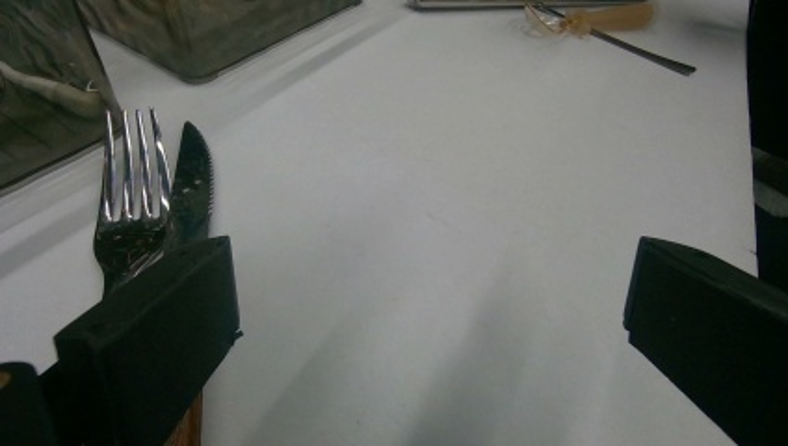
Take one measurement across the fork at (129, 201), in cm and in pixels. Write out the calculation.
Actual span: about 2.3 cm
Edge pixels: (101, 199), (168, 206)
Apparent span = sqrt((168 - 101)^2 + (206 - 199)^2) = 67 px
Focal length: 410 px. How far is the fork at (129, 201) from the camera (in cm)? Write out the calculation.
Distance = focal length * actual span / apparent span = 410 * 2.3 / 67 = 14.1 cm
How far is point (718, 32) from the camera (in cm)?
34.8
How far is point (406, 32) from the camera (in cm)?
26.4
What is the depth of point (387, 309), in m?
0.141
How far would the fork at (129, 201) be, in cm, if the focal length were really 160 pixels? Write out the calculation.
Distance = focal length * actual span / apparent span = 160 * 2.3 / 67 = 5.5 cm
